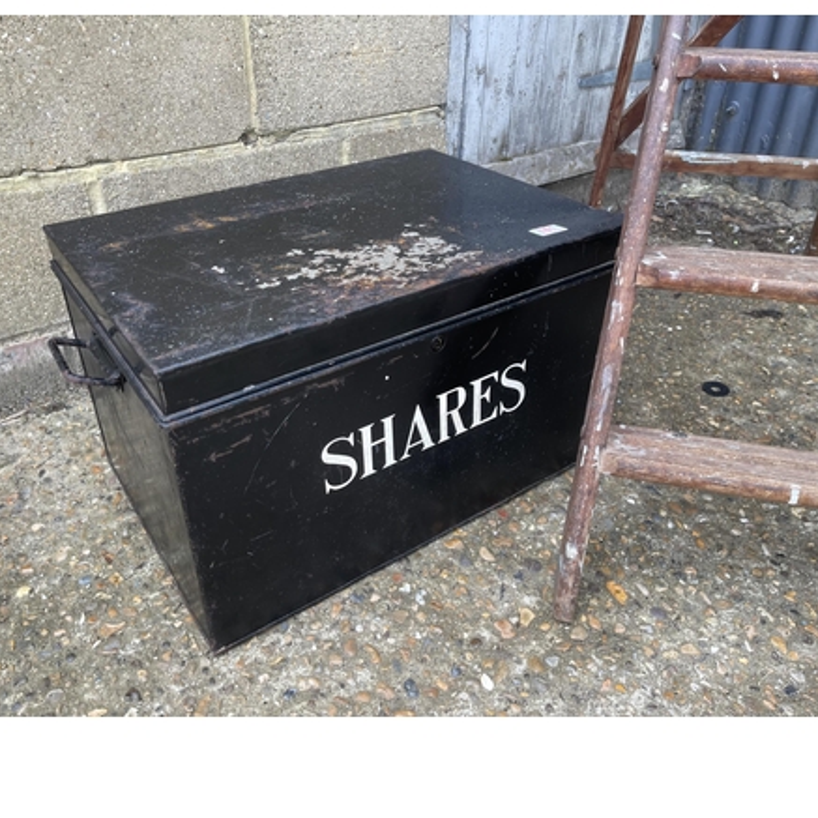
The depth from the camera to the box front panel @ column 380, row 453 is 1.3 m.
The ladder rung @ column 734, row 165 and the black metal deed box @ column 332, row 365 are 1.1 m apart.
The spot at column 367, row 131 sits 1.9 m from the camera.
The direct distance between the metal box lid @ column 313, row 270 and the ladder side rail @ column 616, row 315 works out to 0.3 m.
